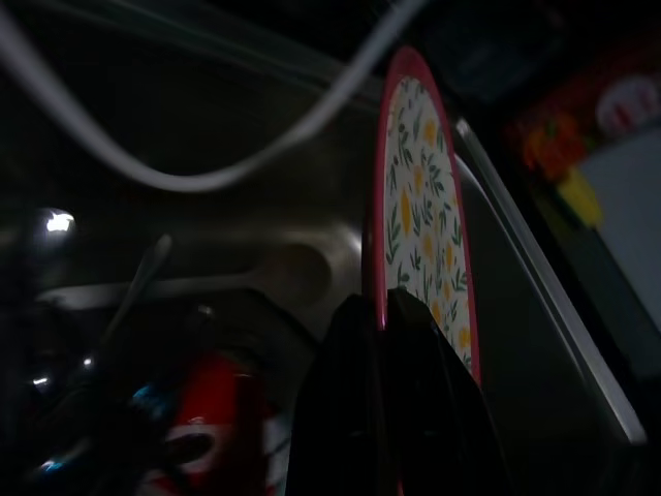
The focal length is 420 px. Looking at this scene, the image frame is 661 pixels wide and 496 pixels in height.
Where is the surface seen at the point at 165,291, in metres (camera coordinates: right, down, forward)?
(-0.143, 0.040, 0.361)

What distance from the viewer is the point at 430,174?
206 millimetres

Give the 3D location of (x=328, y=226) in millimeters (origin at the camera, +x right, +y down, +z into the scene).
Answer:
(-5, -22, 509)

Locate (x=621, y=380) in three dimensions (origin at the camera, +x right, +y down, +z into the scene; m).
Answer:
(0.274, 0.129, 0.397)

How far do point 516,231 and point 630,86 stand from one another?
18.7cm

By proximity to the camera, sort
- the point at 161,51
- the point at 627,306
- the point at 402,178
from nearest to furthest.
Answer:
the point at 402,178
the point at 161,51
the point at 627,306

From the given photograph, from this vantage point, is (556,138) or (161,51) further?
(556,138)

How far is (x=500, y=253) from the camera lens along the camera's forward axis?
1.418 feet

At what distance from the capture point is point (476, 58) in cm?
46.9

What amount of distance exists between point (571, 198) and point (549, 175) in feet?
0.17

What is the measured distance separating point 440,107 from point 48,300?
11.53 inches

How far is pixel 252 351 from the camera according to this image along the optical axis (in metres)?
0.39

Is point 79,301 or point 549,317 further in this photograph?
point 549,317

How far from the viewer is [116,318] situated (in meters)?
0.32

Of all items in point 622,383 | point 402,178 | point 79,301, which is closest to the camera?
point 402,178

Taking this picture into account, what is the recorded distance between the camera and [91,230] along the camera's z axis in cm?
32.8

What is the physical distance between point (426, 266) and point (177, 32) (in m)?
0.18

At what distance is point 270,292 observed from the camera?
0.44 metres

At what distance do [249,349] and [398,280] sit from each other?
256mm

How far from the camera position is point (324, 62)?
300mm

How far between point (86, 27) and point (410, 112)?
6.41 inches

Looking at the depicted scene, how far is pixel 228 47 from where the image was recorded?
25.1 centimetres

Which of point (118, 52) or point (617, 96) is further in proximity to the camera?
point (617, 96)
